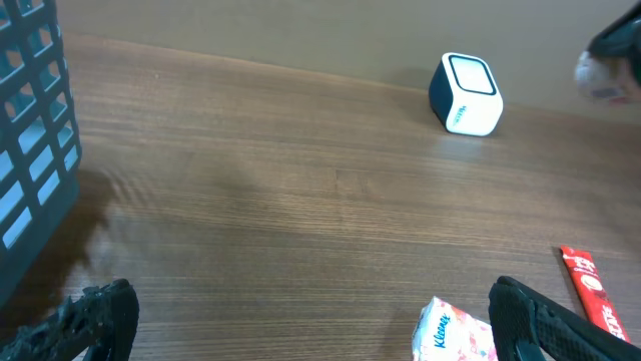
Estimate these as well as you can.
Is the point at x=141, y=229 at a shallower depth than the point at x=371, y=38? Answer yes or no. Yes
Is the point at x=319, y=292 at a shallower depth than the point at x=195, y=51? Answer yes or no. Yes
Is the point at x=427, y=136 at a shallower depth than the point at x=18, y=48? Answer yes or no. No
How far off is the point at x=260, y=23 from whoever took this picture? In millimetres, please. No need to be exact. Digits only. 541
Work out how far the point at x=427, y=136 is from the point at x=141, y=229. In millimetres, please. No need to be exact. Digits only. 399
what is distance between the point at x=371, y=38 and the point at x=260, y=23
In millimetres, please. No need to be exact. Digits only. 190
